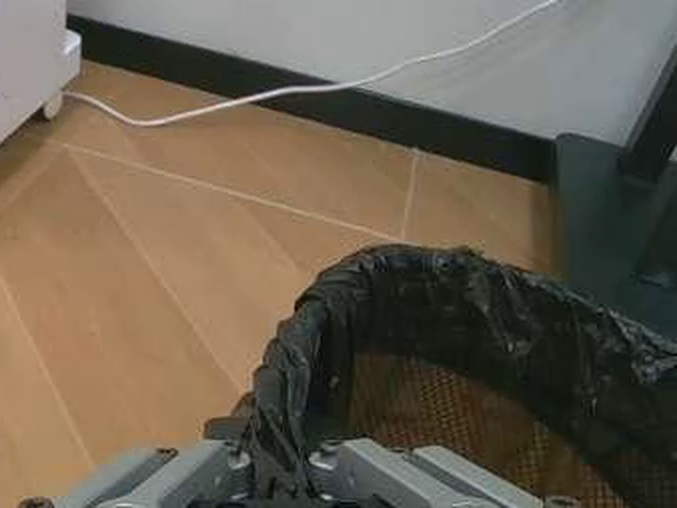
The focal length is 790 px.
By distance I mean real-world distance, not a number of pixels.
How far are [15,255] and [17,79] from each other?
0.183 metres

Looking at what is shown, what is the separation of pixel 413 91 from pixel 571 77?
0.626ft

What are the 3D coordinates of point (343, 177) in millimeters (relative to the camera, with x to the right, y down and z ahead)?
(3, -95, 982)

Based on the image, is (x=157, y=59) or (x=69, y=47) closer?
(x=69, y=47)

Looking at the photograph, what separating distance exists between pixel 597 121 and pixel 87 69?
2.206 feet

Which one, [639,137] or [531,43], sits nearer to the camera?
[639,137]

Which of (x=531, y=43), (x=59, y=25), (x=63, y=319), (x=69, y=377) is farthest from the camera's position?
(x=531, y=43)

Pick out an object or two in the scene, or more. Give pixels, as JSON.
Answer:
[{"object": "bin", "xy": [549, 383]}]

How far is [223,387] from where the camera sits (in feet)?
2.131

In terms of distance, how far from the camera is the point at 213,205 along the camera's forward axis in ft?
2.830

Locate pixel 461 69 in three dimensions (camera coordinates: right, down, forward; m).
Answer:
(0.151, -0.233, 1.021)

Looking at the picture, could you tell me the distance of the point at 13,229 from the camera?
74.5 cm

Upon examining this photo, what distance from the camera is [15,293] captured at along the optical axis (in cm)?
67.4

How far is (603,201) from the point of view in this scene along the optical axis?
88.4 centimetres

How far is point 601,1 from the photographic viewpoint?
953 millimetres

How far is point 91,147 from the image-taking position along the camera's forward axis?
902 millimetres

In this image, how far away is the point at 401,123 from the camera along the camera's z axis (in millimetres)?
1066

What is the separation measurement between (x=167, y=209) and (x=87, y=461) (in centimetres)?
34.7
